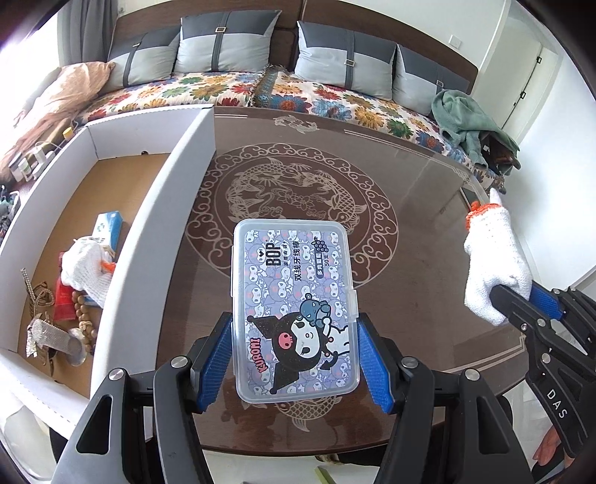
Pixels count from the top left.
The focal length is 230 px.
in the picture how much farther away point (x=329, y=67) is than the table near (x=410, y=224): 0.503 meters
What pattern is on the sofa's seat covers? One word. Floral
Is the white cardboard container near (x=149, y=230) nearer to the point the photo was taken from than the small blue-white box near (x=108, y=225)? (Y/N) Y
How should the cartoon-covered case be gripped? Grip it gently by its two long sides and keep it level so the lid doesn't pop open.
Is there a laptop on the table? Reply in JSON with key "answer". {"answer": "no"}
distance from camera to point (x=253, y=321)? 0.099 meters
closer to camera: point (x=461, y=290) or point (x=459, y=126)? point (x=461, y=290)
